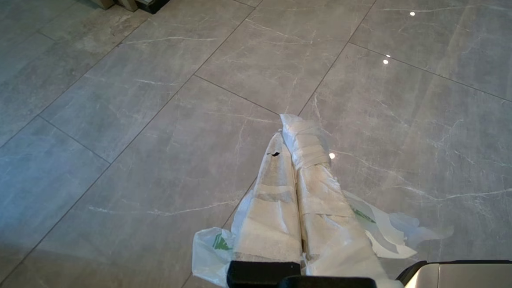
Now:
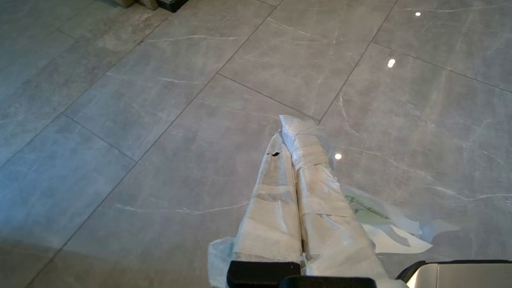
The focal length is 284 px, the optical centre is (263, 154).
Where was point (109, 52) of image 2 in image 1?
[87, 54]
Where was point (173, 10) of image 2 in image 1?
[153, 12]
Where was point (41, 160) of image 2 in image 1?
[16, 163]
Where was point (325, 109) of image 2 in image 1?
[299, 110]
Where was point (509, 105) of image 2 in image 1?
[481, 104]
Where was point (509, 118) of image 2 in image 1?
[481, 118]
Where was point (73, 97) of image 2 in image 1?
[50, 99]
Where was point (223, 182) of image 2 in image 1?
[195, 183]
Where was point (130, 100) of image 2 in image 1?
[107, 102]
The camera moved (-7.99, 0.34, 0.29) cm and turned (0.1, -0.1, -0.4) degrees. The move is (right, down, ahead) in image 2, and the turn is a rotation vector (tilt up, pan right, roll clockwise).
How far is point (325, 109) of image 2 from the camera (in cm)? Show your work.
Match in image 1: (299, 110)
Lens distortion: small
Without the rotation = (299, 110) rotated by (-0.1, 0.1, 0.4) degrees = (300, 111)
Disparity in x = 300 - 325 = -25 px
Pixels from centre = 300 - 263 = 37 px
Depth = (focal length * move right - pixels from centre * move ahead) / disparity = (284 * (-7.99) - 37 * 0.29) / (-25) = (-2269.16 - 10.73) / (-25) = -2279.89 / (-25) = 91.2 cm
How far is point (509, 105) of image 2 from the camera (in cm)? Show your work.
Match in image 1: (481, 104)
Lens distortion: small
Without the rotation = (481, 104) rotated by (-0.1, 0.1, 0.4) degrees = (482, 106)
Disparity in x = 482 - 509 = -27 px
Pixels from centre = 482 - 263 = 219 px
Depth = (focal length * move right - pixels from centre * move ahead) / disparity = (284 * (-7.99) - 219 * 0.29) / (-27) = (-2269.16 - 63.51) / (-27) = -2332.67 / (-27) = 86.4 cm
